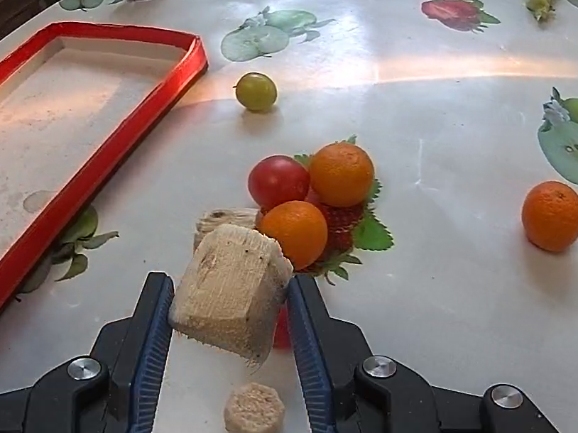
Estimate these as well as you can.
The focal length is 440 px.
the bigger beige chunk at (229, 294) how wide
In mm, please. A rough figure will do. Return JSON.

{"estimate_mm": 27}

